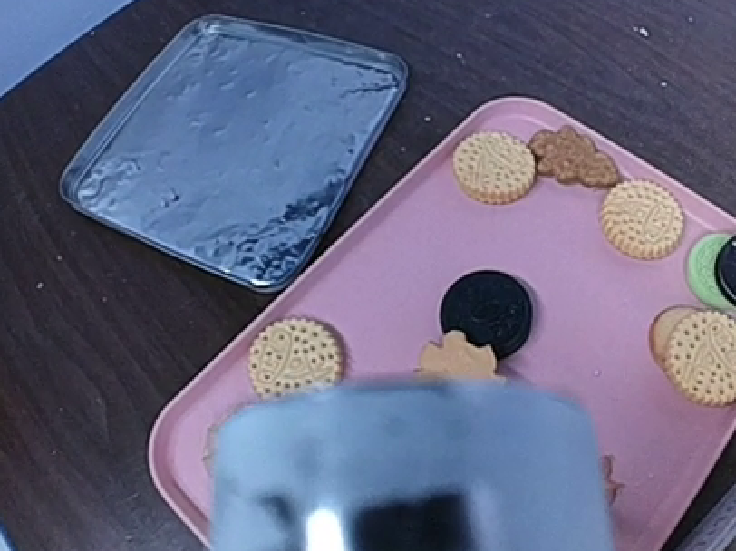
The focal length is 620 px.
### Would turning the camera left reduce the error in centring the tan cookie seen at [640, 218]?
no

### Scanning the camera image from right to left, does the tan cookie seen at [640, 218] show up earlier than the gripper?
yes

